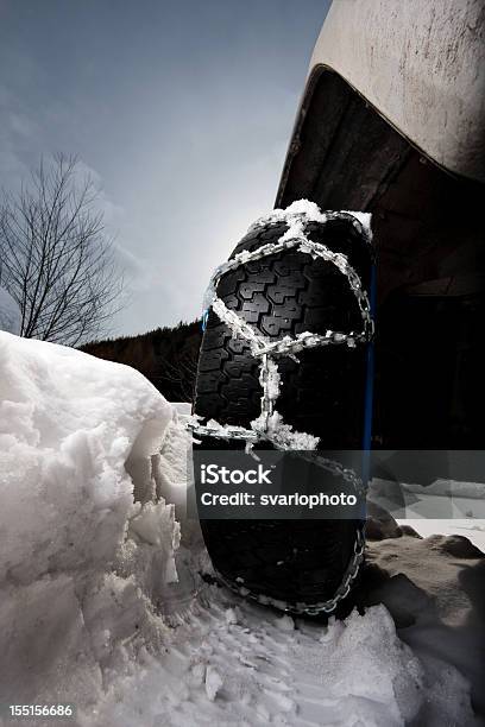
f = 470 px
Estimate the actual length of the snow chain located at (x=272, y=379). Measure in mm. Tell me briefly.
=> Maybe 658 mm.
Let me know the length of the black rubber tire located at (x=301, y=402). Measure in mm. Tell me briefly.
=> 642 mm.
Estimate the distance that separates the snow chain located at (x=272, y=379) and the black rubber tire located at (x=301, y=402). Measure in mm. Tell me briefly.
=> My estimate is 59 mm.
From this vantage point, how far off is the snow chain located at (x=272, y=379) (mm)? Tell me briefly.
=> It's roughly 775 mm from the lens.
